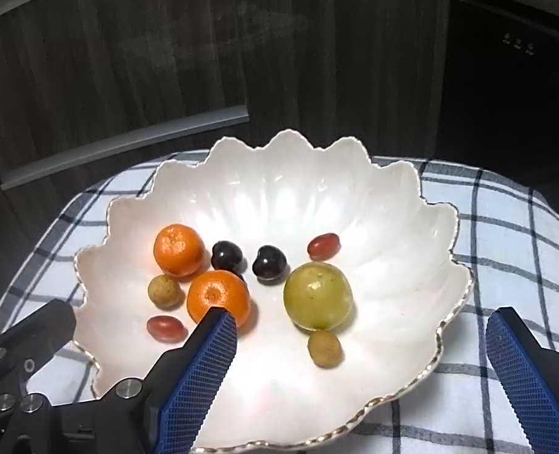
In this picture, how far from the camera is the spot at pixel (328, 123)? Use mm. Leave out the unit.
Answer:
760
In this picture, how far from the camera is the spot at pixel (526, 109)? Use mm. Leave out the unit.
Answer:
476
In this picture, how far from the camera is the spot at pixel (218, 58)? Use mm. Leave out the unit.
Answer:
630
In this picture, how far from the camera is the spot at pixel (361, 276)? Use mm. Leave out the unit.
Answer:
299
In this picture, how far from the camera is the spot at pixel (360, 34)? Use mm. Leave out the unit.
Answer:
640
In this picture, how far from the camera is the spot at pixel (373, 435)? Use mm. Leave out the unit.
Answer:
209
